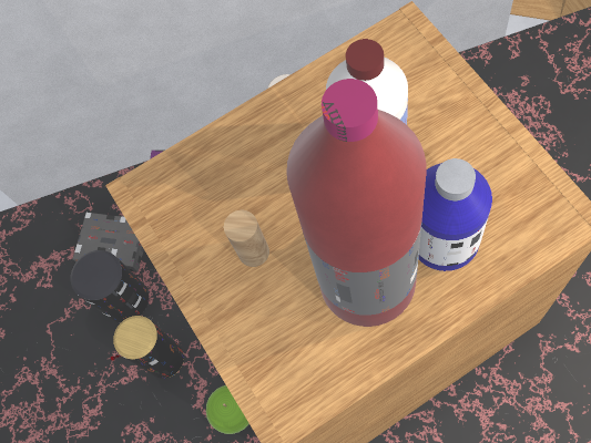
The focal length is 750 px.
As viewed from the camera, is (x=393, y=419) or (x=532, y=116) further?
(x=532, y=116)

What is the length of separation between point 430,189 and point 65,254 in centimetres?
68.3

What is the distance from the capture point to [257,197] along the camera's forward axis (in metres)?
0.731

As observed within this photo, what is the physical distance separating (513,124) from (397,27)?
16.3cm

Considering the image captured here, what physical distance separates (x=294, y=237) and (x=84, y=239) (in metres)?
0.479

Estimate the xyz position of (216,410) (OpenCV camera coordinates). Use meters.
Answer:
(-0.098, 0.235, 0.943)

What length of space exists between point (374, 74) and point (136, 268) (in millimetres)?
596

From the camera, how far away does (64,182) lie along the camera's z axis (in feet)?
5.622

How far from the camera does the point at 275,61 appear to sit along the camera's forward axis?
5.121 feet

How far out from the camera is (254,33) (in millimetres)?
1461

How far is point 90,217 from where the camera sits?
1099 mm

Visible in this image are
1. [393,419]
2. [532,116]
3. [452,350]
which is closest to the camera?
[452,350]

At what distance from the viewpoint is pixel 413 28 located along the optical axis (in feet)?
2.571

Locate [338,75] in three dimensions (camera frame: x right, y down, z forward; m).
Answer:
(0.036, -0.120, 0.619)

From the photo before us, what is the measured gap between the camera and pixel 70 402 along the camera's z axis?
3.367 feet

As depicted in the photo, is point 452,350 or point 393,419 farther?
point 393,419

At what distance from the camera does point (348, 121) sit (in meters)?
0.397
